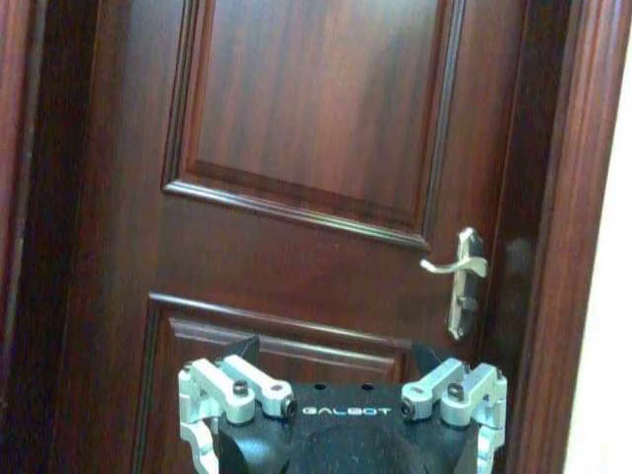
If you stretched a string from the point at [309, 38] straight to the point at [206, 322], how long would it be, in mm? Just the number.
383
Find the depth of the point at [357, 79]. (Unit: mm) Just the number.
529
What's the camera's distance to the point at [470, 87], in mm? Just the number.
553
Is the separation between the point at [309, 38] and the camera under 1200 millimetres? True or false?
true
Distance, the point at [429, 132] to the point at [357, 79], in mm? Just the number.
139
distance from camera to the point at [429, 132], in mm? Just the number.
549
